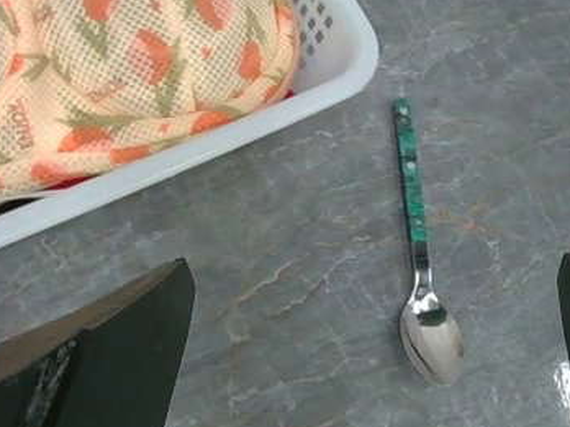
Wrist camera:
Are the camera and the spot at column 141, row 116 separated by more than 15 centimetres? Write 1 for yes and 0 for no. 1
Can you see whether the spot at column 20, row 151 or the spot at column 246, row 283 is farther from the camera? the spot at column 246, row 283
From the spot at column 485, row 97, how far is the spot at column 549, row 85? about 6.5 centimetres
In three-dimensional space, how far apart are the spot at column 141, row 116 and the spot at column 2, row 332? about 14.5 centimetres
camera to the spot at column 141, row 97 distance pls about 36.4 centimetres
